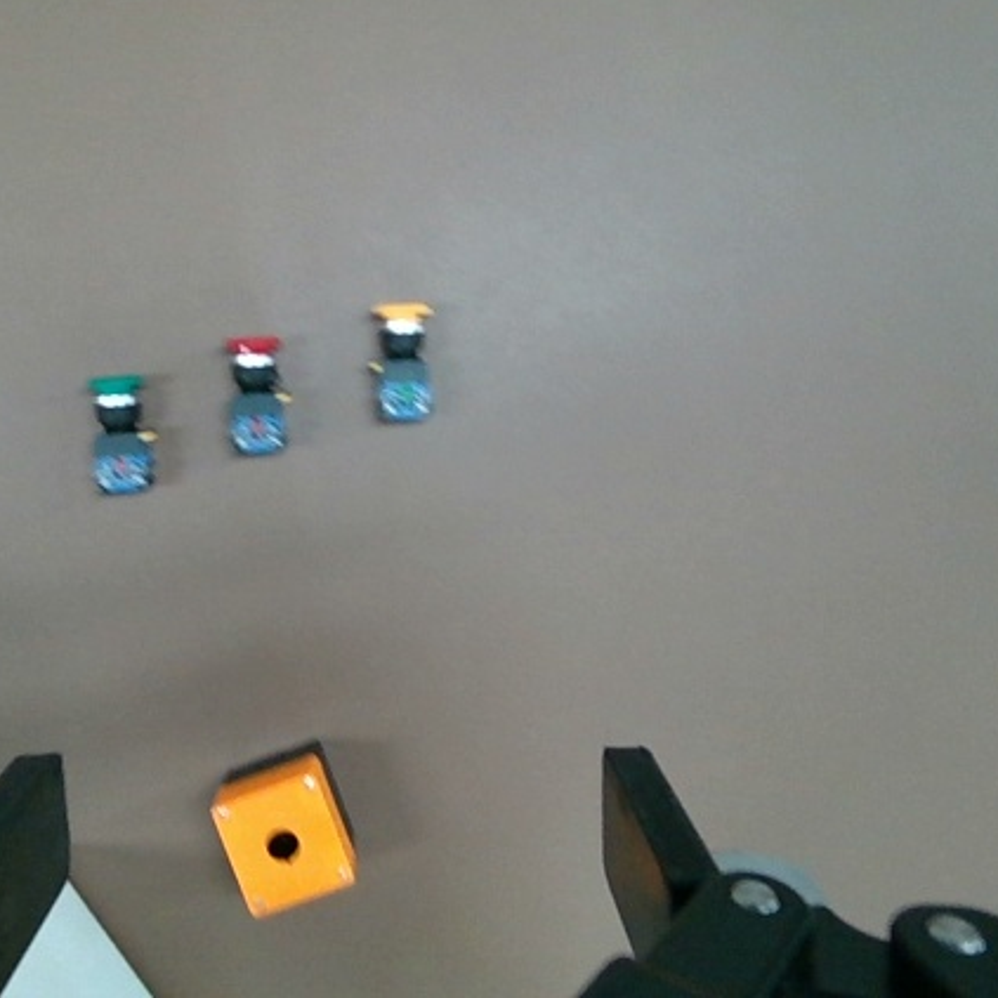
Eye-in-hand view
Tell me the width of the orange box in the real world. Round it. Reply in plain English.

Something like 8 cm.

